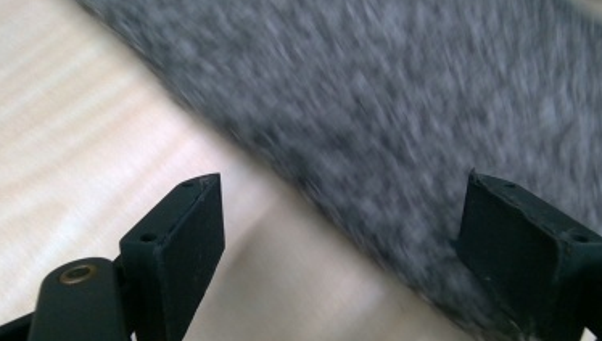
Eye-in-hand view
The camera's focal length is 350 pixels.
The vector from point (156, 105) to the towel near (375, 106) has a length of 8 cm.
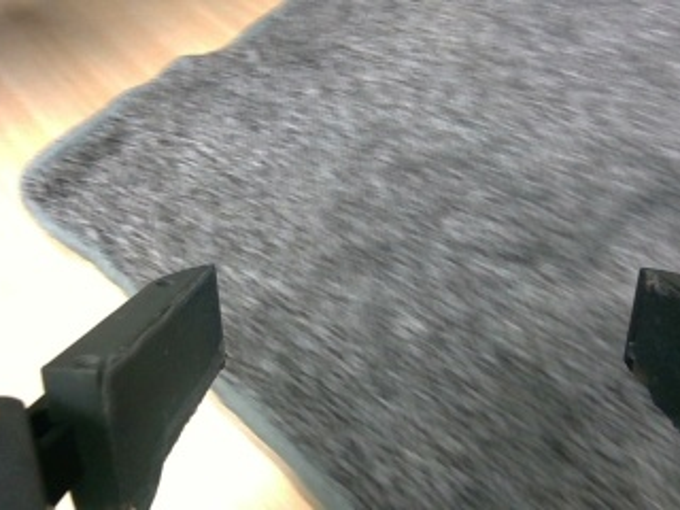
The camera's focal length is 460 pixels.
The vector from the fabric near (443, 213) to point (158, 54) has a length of 14 cm.
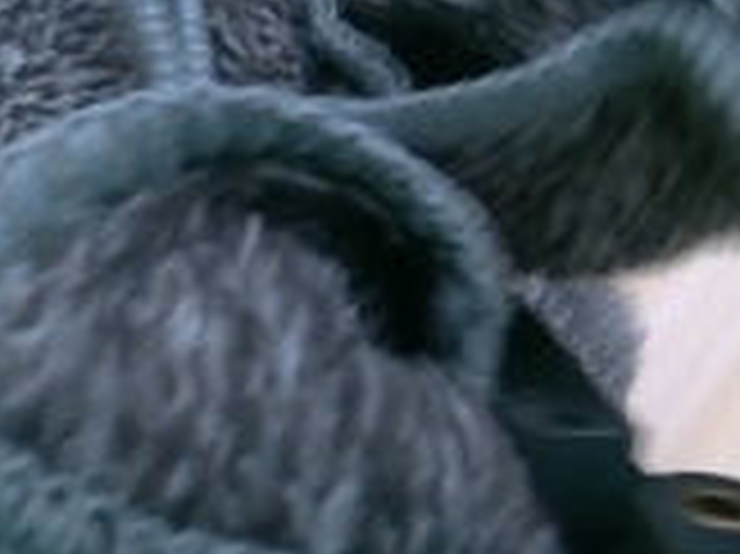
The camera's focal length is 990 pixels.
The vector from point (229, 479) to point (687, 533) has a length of 3 cm.
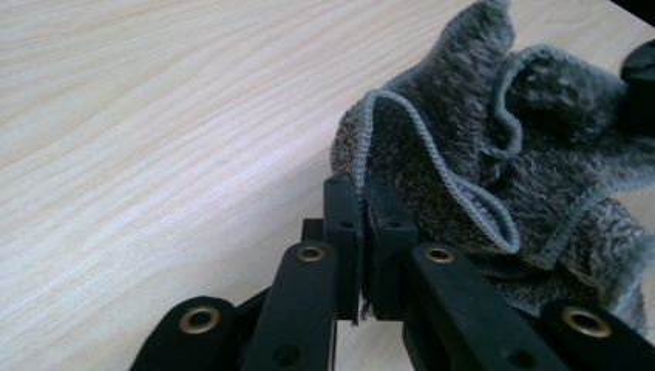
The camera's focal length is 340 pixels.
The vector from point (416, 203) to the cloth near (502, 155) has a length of 3 cm.
